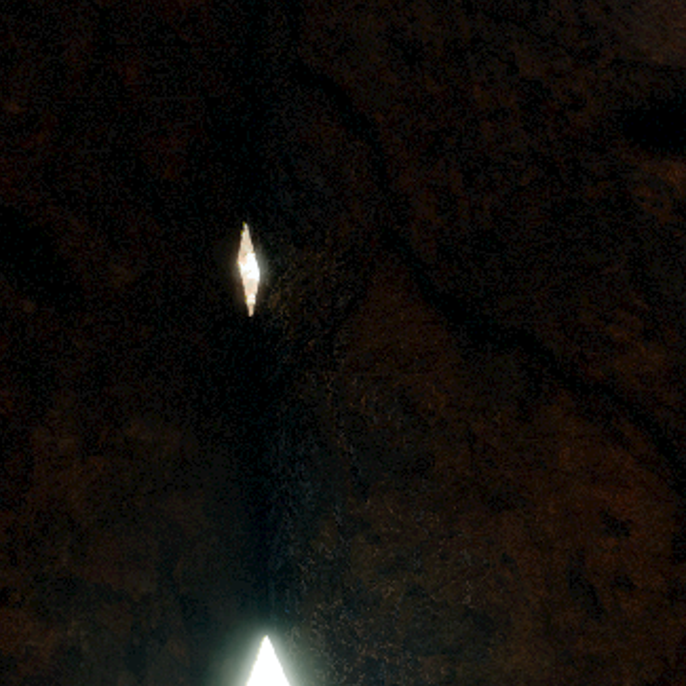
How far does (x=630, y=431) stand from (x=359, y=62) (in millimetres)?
1115

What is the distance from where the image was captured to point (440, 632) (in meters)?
1.39

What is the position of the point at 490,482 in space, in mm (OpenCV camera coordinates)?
(312, 281, 1436)

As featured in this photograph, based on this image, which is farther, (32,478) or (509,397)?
(509,397)

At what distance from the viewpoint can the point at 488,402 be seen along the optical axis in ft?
4.88

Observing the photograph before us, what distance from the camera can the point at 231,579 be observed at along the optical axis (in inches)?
58.8

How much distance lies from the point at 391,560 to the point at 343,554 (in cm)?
12

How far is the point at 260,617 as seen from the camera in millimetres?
1590

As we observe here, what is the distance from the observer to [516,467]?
1.44 metres

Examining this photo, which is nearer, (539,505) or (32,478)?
(32,478)

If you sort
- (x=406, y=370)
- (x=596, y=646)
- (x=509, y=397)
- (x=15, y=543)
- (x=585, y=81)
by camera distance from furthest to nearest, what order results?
1. (x=585, y=81)
2. (x=406, y=370)
3. (x=509, y=397)
4. (x=596, y=646)
5. (x=15, y=543)

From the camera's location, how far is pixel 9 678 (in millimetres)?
1139

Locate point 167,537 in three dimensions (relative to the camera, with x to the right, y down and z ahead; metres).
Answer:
(-0.33, 0.36, 1.37)

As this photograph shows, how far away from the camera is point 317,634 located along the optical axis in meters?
1.53

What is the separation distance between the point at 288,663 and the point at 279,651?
4cm

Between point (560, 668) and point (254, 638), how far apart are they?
659mm

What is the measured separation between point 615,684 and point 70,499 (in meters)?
1.04

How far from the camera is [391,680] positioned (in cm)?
141

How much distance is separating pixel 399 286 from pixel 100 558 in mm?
857

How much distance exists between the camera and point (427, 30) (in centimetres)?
169

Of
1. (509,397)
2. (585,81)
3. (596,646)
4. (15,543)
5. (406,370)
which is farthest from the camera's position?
(585,81)

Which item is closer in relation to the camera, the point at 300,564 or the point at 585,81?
the point at 300,564

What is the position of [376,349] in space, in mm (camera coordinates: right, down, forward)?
(86, 7, 1632)
